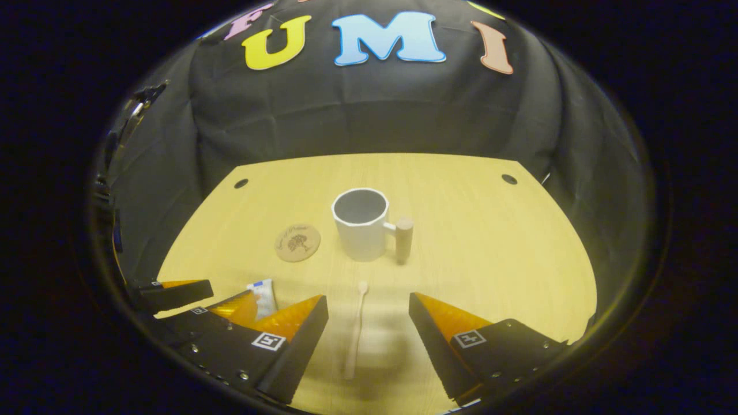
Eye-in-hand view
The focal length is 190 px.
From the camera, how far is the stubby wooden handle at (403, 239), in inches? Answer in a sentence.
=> The depth is 8.9 inches.
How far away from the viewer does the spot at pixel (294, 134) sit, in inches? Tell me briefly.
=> Somewhere near 24.8 inches.
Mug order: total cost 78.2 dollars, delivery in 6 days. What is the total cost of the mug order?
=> 78.2 dollars
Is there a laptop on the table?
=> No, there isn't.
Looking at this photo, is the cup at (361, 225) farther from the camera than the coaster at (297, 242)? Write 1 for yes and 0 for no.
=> 0
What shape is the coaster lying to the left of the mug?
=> The coaster is round.
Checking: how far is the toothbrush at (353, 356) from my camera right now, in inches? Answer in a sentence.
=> The toothbrush at (353, 356) sits about 7.3 inches away.
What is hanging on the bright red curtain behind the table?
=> The curtain is black rather than red, and colourful letters are hanging on it.
